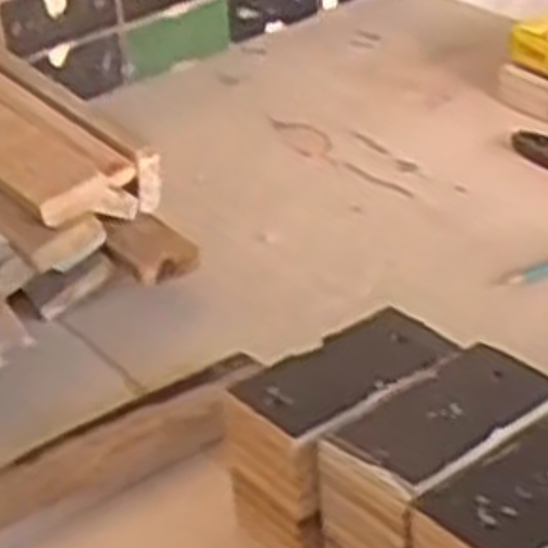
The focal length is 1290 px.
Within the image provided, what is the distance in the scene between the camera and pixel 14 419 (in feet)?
2.58

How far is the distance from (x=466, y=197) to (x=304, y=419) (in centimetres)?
38.9

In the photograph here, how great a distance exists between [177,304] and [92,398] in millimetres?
105

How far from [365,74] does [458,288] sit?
1.109 ft

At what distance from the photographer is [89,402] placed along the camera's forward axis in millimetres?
803

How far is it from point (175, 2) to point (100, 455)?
555 millimetres

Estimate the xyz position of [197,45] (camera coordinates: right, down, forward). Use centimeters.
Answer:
(-7.1, -21.1, 120.8)

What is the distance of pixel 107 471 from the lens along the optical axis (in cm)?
72.4

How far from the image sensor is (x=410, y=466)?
0.60m

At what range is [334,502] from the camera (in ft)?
2.07

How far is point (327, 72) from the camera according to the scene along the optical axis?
45.92 inches

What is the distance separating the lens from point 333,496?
0.63 m

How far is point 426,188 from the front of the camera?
39.25 inches

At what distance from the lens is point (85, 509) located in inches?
27.61

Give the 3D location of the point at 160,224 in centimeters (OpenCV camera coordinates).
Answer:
(-8.0, -3.5, 91.2)

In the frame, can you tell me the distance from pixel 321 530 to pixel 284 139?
0.49 m

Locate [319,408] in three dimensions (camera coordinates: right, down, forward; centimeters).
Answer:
(2.3, 6.8, 64.5)
